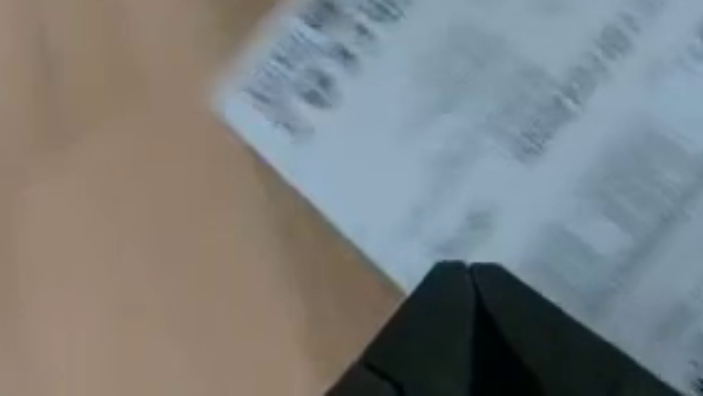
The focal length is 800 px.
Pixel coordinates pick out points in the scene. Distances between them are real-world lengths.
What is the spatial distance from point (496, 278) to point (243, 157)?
82 mm

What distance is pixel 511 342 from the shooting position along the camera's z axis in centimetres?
7.9

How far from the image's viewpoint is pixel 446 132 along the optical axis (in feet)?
0.488

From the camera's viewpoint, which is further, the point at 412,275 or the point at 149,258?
the point at 149,258

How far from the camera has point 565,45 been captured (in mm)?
142

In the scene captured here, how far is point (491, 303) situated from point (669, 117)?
0.199 ft

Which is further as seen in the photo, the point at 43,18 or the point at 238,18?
the point at 43,18

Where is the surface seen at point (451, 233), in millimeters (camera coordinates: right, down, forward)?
(18, 6, 143)

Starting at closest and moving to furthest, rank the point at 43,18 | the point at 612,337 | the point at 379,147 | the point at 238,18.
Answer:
the point at 612,337
the point at 379,147
the point at 238,18
the point at 43,18

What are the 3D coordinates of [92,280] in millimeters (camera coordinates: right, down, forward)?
(-57, 18, 179)

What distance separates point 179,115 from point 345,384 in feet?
0.397

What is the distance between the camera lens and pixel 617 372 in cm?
7.2

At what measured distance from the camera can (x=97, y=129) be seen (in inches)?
7.51

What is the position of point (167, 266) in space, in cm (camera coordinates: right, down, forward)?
(-3.9, 1.4, 17.1)

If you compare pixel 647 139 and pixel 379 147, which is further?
pixel 379 147

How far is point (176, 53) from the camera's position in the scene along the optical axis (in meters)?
0.185

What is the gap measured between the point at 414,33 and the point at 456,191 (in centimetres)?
3.5

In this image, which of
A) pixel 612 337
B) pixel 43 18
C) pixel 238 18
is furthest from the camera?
pixel 43 18

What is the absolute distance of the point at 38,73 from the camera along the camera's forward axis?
20.6 cm

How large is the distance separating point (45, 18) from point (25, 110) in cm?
2.5

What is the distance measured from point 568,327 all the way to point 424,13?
0.297 feet

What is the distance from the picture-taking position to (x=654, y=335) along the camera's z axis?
123 millimetres

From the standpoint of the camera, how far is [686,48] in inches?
5.19
